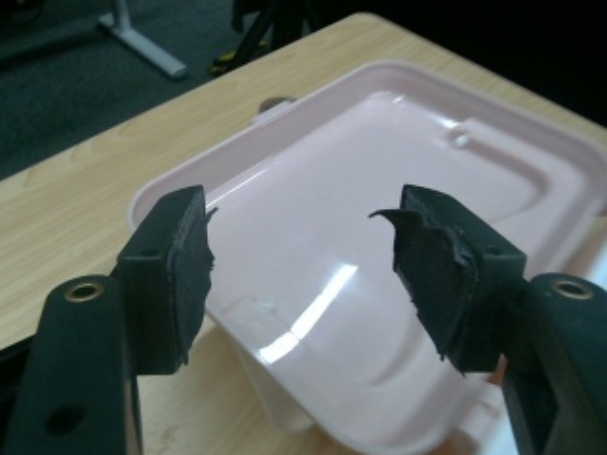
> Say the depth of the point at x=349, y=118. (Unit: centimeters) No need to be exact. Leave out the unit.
28
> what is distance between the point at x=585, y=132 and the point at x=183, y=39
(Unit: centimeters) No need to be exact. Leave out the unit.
160
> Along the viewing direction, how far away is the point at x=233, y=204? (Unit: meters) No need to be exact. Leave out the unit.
0.23
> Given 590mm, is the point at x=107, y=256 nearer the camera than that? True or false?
true
